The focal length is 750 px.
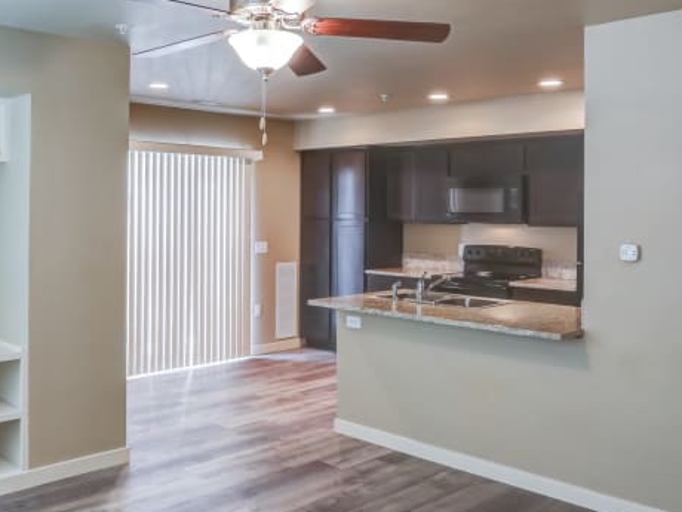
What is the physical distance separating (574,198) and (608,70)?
2552mm

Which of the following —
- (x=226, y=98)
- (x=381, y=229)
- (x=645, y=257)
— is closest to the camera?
(x=645, y=257)

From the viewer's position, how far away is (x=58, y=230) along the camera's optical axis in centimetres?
392

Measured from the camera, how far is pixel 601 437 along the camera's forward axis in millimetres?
4012

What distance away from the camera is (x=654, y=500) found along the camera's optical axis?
12.7ft

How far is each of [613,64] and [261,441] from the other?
2.99 meters

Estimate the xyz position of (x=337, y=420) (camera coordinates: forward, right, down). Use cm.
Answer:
(519, -5, 111)

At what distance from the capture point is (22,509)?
3597 mm

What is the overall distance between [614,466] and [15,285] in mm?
3196

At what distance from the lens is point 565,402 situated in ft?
13.5

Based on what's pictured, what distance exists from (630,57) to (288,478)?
280 cm

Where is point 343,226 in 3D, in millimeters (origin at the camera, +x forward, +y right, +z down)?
(7783, -6, -308)

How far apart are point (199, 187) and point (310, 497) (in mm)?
3798

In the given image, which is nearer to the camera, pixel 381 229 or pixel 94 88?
pixel 94 88

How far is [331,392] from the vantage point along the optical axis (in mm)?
6272

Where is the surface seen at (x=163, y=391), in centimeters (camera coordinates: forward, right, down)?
(613, -148, 111)

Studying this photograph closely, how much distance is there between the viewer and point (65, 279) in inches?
157

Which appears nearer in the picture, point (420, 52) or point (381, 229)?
point (420, 52)

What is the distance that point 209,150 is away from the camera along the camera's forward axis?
7018mm

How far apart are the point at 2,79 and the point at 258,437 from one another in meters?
2.74

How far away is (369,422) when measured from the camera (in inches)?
196

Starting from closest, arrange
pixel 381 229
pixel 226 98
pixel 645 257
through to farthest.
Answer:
pixel 645 257 < pixel 226 98 < pixel 381 229
